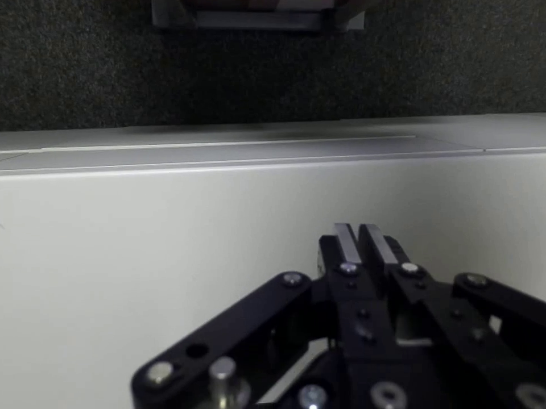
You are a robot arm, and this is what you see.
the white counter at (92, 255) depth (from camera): 39 centimeters
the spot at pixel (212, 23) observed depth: 116 centimeters
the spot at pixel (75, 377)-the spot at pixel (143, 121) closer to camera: the spot at pixel (75, 377)
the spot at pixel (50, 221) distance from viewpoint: 38 centimeters
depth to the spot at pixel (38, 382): 42 centimeters
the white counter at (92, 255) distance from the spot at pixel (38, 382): 16 centimeters
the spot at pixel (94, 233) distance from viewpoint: 39 centimeters
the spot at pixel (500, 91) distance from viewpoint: 130 centimeters
